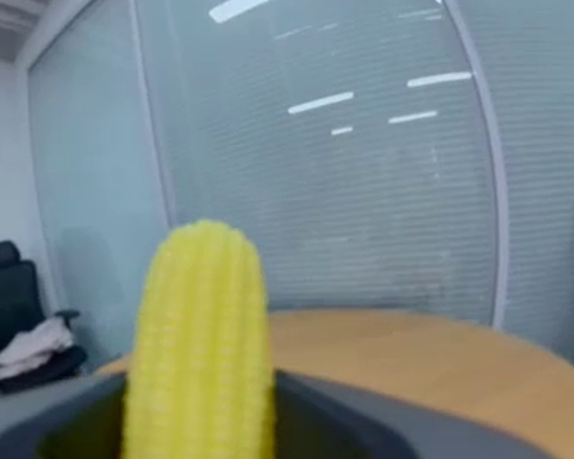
Which is nearest the camera out of pixel x=111, y=54 and the corn cob at pixel x=195, y=427?
=> The corn cob at pixel x=195, y=427.
what is distance between the corn cob at pixel x=195, y=427 and pixel x=88, y=90
In inches, please.
=> 58.2 in.
What's the distance between pixel x=302, y=144 and pixel x=111, y=54? In inches, please.
=> 39.1 in.
If you measured straight from pixel x=283, y=344 to pixel x=168, y=62 with a ruler, what would you get? In inches, please.
=> 41.1 in.
